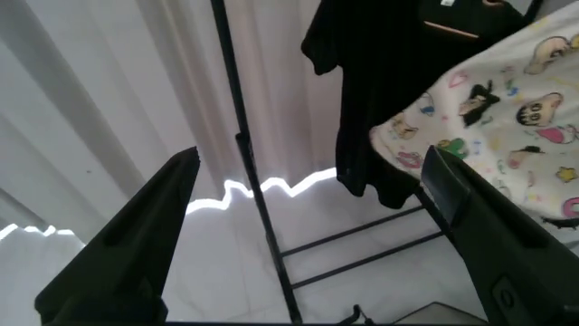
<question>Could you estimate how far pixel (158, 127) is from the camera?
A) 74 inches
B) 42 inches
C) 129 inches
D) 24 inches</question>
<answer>B</answer>
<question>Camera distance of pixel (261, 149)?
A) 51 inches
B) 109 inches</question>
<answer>A</answer>
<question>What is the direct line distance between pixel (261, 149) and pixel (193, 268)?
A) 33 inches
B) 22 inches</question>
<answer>B</answer>
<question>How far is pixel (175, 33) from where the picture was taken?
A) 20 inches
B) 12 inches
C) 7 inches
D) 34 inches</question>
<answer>D</answer>
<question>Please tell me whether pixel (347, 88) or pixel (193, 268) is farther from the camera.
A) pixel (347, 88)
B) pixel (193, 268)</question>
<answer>B</answer>
